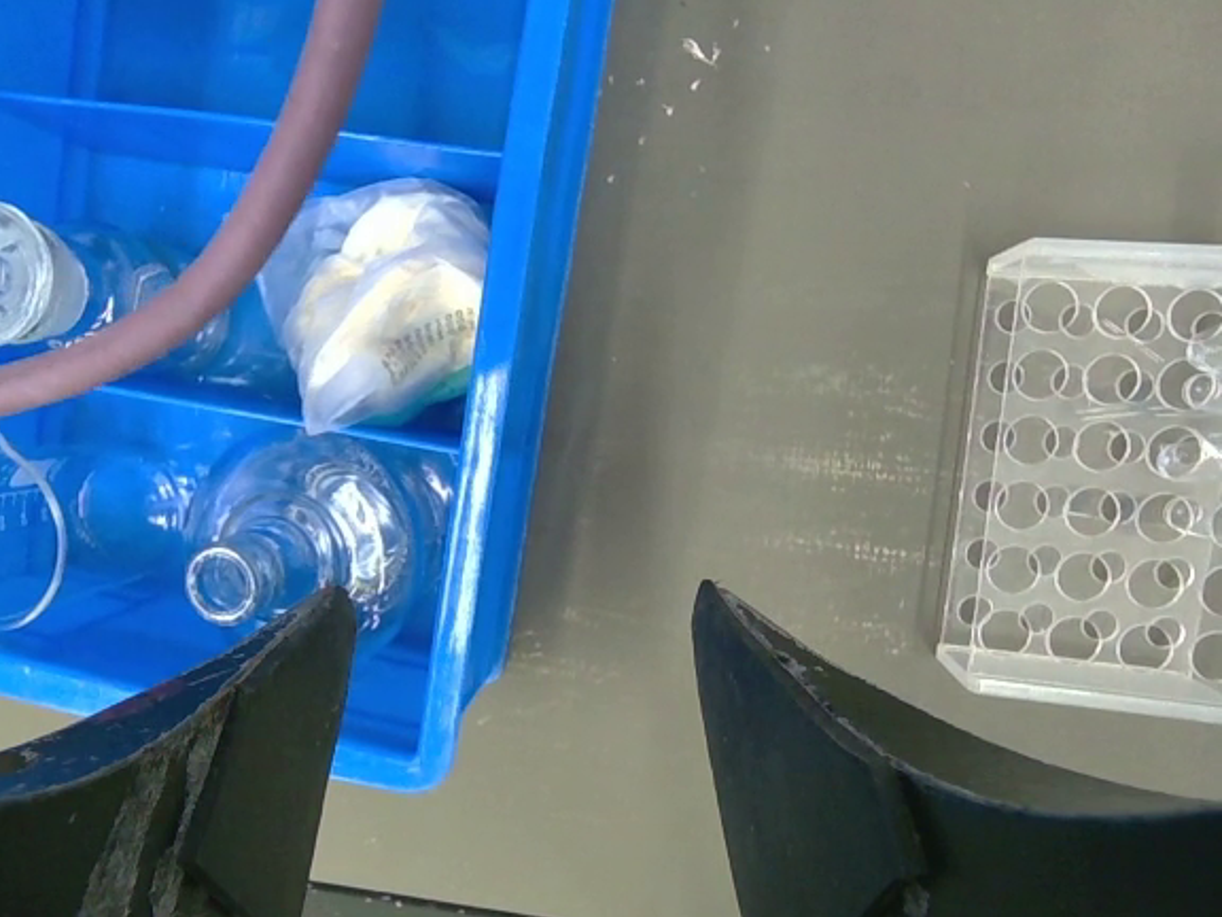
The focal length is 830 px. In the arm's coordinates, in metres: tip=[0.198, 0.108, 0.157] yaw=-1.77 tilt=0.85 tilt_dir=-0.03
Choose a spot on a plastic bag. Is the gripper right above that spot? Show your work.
Plastic bag: at (370, 283)
Going straight down, the gripper lands at: (604, 533)
Offset right in the image ≈ -0.066 m
Offset up in the image ≈ 0.078 m
Image right, in the arm's axes = (cos(yaw), sin(yaw)) = (cos(-1.77), sin(-1.77)) = (-0.198, -0.980)
Image up, in the arm's axes = (-sin(yaw), cos(yaw)) = (0.980, -0.198)
Move = offset right × image right + offset up × image up = -0.066 × (-0.198, -0.980) + 0.078 × (0.980, -0.198) = (0.090, 0.049) m
Target = tip + move = (0.198, 0.108) + (0.090, 0.049) = (0.288, 0.157) m
Distance to move = √(0.090² + 0.049²) = 0.102 m
Lined up (within 0.02 m)? 0.102 ≥ 0.02, so no
